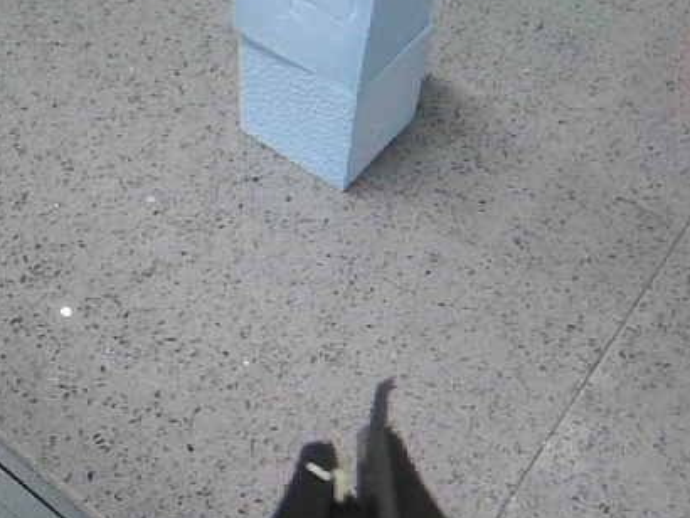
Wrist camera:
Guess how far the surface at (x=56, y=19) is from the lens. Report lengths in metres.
0.415 metres
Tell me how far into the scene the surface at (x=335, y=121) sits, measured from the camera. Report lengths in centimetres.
34.3 centimetres
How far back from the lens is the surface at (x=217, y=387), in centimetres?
31.3 centimetres
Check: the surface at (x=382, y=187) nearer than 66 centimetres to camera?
yes
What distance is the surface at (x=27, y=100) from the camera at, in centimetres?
38.3 centimetres
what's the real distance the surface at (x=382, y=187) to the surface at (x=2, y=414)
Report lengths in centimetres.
18.4 centimetres
